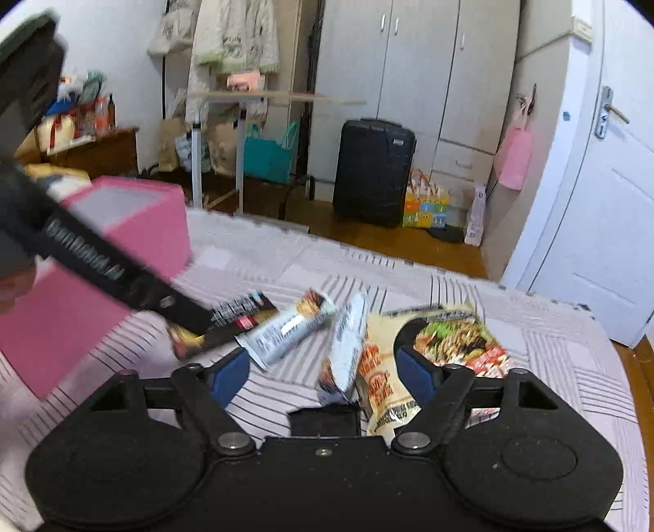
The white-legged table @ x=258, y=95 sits 78 centimetres from the camera.
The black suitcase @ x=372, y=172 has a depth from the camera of 142 centimetres.
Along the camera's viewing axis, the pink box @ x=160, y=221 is 32 centimetres out.
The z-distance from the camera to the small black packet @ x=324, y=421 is 22 centimetres.
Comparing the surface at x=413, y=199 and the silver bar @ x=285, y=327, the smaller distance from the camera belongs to the silver bar @ x=285, y=327.
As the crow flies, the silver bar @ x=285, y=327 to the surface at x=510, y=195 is 134 centimetres.
